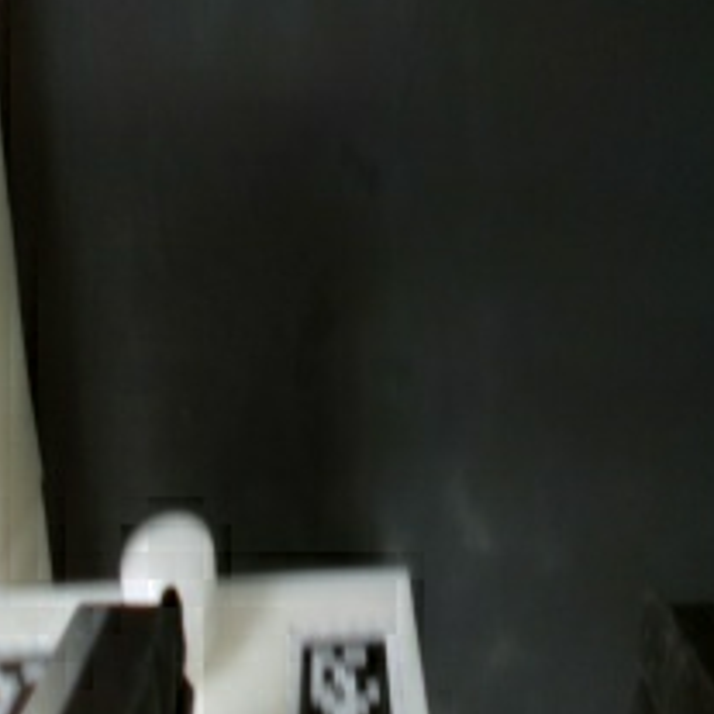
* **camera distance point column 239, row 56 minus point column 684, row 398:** -2.6 centimetres
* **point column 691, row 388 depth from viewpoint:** 19.4 centimetres
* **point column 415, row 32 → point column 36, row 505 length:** 15.3 centimetres
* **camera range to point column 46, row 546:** 19.4 centimetres
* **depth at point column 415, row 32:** 17.0 centimetres
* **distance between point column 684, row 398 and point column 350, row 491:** 12.3 centimetres
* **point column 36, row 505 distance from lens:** 18.7 centimetres
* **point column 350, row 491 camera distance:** 19.6 centimetres
